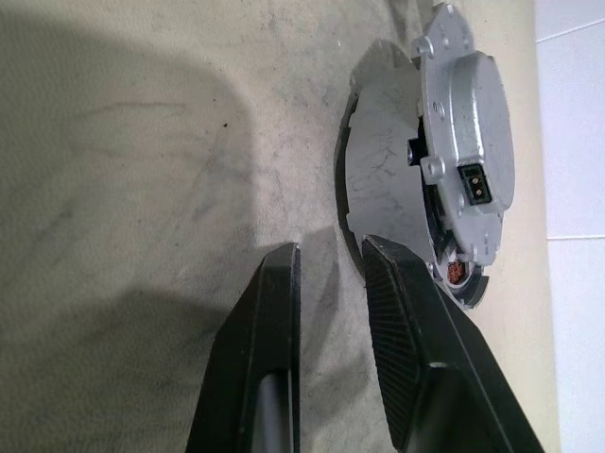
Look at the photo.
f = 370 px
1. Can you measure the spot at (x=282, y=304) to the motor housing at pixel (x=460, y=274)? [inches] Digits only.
3.7
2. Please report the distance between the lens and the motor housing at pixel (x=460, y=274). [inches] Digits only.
5.4
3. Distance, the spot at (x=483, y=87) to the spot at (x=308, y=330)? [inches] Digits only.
3.8
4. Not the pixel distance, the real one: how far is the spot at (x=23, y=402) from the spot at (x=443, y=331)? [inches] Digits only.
2.9
